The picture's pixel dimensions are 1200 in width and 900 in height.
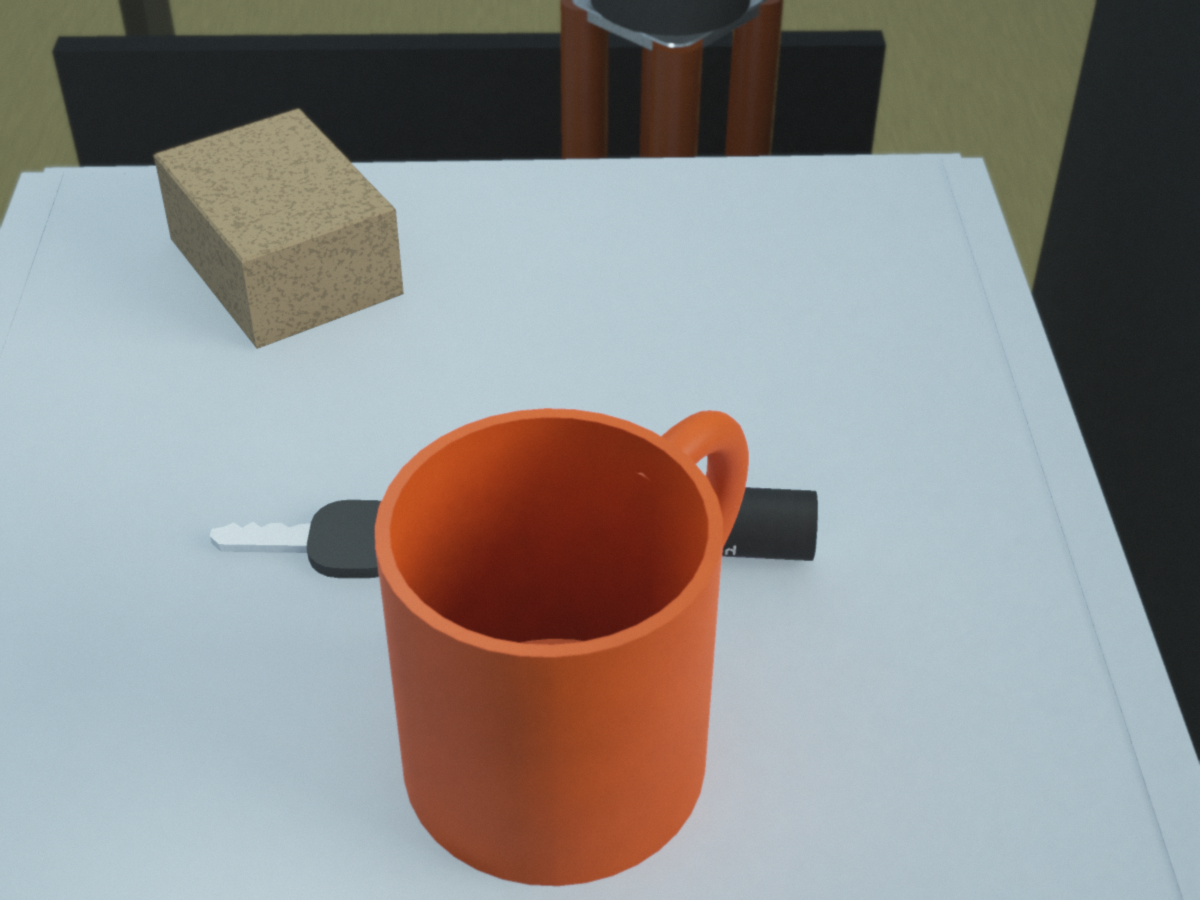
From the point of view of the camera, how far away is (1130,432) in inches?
42.03

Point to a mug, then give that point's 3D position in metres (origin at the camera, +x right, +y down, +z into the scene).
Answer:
(554,571), at (-0.011, 0.029, 0.404)

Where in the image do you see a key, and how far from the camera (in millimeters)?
(322, 539), 445 millimeters

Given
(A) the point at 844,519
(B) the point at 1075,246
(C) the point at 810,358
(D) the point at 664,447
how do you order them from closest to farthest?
(D) the point at 664,447 < (A) the point at 844,519 < (C) the point at 810,358 < (B) the point at 1075,246

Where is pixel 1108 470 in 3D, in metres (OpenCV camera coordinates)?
(0.330, 0.013, 1.112)

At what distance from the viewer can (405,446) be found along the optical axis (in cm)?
47.7

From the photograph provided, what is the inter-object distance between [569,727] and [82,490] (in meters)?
0.190

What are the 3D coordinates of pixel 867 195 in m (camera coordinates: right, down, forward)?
(0.089, -0.084, 0.567)

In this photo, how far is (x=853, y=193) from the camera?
0.568 m

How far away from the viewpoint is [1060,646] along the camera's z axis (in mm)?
424

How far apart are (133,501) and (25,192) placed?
0.158 m

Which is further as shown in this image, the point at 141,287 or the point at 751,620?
the point at 141,287

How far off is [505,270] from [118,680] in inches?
7.36

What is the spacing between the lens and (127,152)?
1.165 meters

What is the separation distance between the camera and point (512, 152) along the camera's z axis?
3.845 ft

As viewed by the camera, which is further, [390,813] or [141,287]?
[141,287]

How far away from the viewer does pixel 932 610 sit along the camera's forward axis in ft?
1.420

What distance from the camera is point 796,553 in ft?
1.431

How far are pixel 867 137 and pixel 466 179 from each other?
651mm
